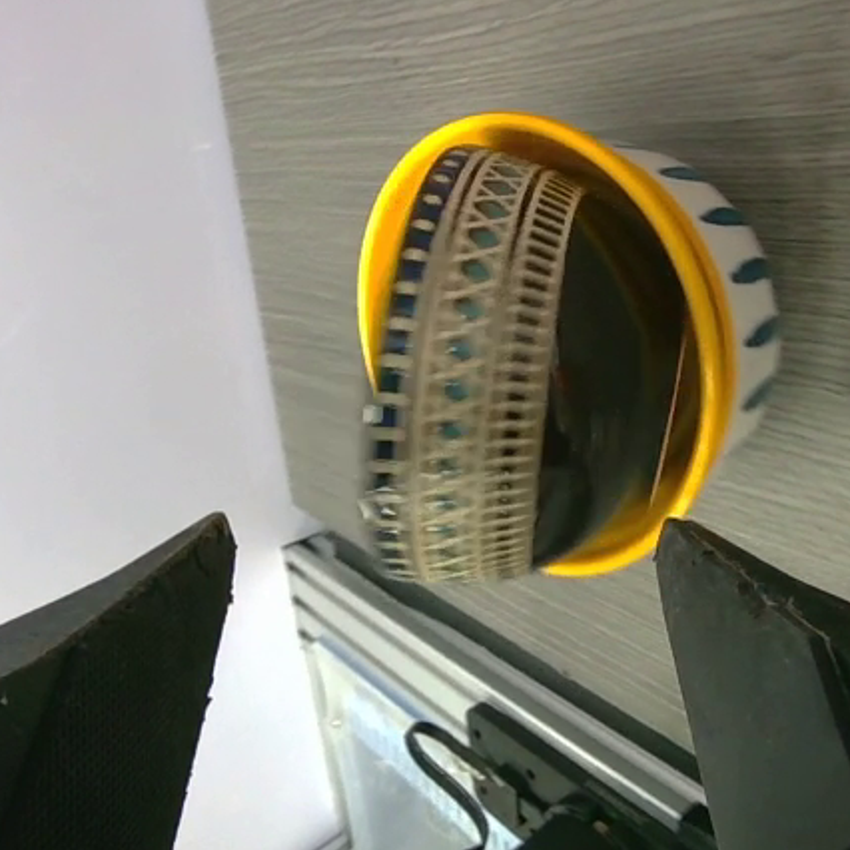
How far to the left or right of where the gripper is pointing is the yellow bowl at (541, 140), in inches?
Right by 0.8 inches
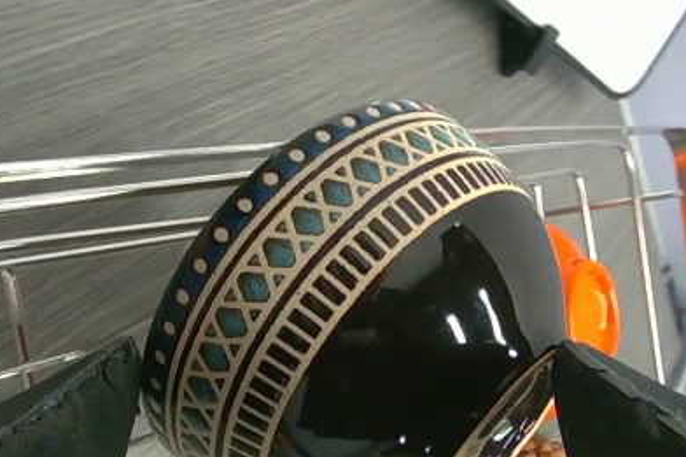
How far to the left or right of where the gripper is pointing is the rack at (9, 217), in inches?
Left by 4.1 inches
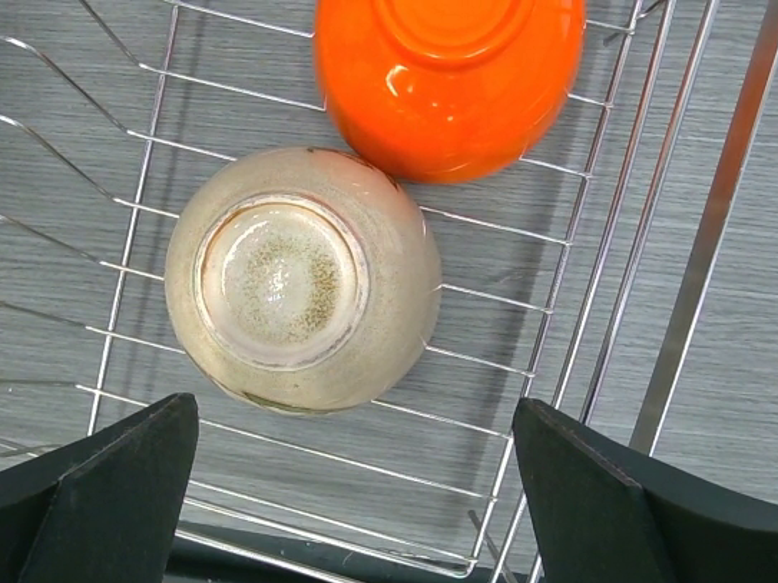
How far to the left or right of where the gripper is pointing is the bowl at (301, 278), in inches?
Left by 0.7 inches
